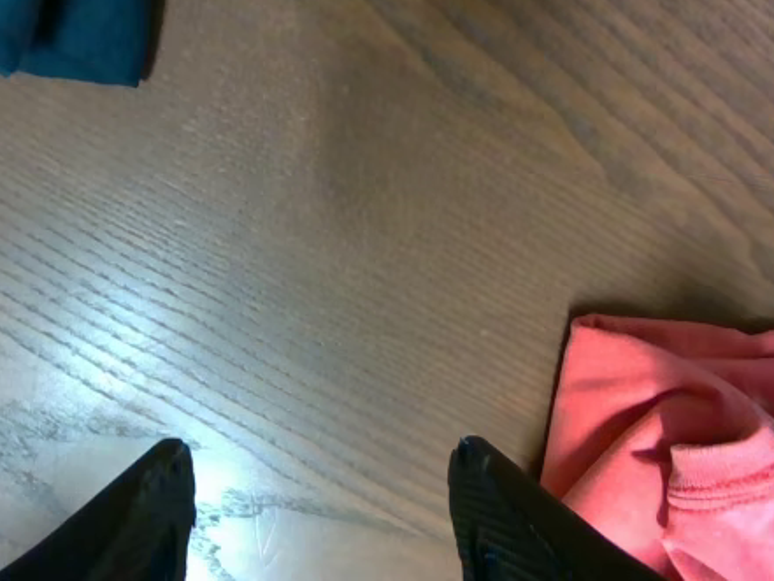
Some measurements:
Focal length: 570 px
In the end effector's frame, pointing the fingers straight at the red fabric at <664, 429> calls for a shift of 13.5 centimeters right and 8.3 centimeters down.
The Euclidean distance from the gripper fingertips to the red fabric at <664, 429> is 18.8 centimeters.
